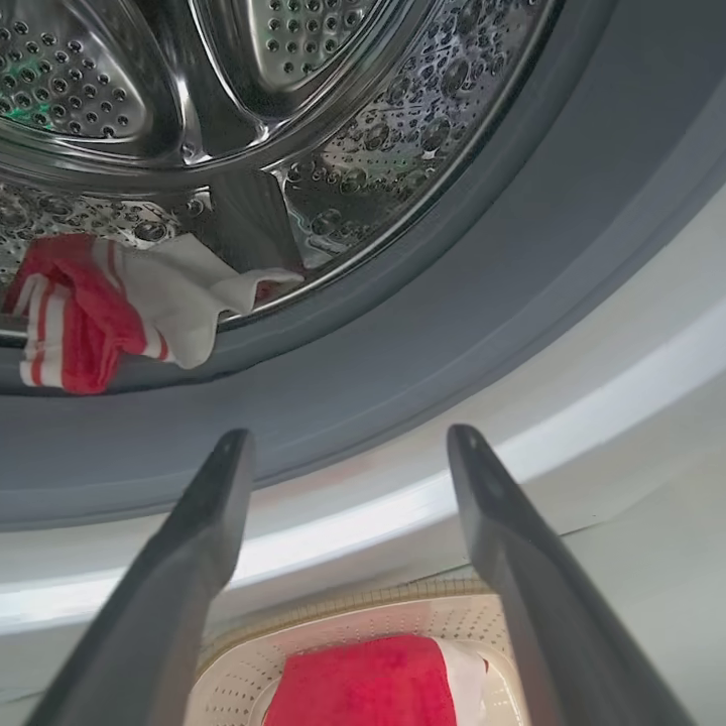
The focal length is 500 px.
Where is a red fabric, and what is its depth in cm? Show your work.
Location: (367, 684)
Edge pixels: (281, 680), (446, 680)
Size in pixels = 446 - 281 = 165 px
Actual size ≈ 10.9 cm
Distance = focal length × actual size / size in pixels = 500 × 10.9 / 165 = 33.0 cm
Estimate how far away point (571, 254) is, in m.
0.127
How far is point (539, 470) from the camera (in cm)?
21.5
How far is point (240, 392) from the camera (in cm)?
18.0
